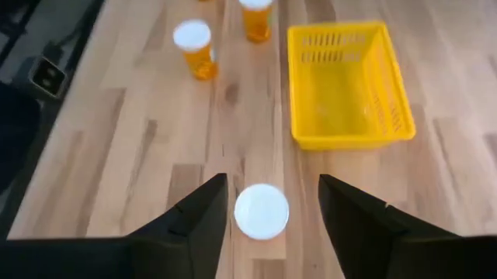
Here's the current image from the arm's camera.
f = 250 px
(1) Of the yellow plastic basket at (351,111) and the white cap at (261,204), which has the smaller depth?
Solution: the white cap
(2) What's the minimum gripper opening that fits around the white cap at (261,204) (millimeters)?
Solution: around 43 millimeters
